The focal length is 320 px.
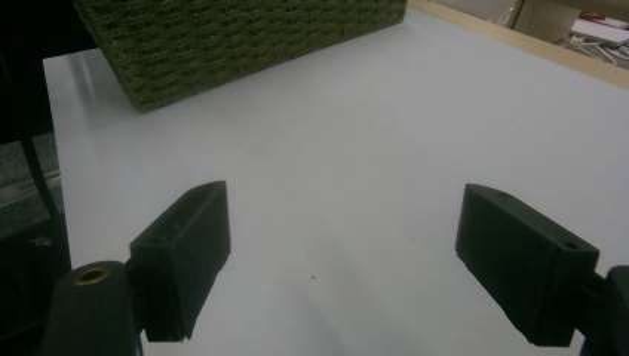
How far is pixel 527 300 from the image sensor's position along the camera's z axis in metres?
0.075

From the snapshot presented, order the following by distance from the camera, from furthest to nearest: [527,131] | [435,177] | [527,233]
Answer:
[527,131] > [435,177] > [527,233]

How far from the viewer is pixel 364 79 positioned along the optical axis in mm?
359

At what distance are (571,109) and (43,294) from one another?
19.47 inches

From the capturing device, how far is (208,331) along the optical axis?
18.0 cm

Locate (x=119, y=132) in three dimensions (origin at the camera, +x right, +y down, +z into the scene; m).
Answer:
(-0.185, -0.043, 0.305)

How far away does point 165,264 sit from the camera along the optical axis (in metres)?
0.067

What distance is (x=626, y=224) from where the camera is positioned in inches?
8.56

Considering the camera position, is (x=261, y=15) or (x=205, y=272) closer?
(x=205, y=272)

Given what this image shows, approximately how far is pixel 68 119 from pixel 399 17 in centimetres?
42.7

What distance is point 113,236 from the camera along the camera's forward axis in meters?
0.225

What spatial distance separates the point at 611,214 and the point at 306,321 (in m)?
0.223

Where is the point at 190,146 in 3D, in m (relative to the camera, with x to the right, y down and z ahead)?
(-0.111, -0.029, 0.289)

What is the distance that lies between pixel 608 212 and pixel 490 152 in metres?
0.088

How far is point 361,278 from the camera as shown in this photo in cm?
19.9

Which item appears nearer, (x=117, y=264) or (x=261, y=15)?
(x=117, y=264)

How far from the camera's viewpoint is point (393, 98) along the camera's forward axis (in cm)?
33.1

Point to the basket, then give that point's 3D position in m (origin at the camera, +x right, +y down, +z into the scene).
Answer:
(245,45), at (-0.074, -0.144, 0.348)
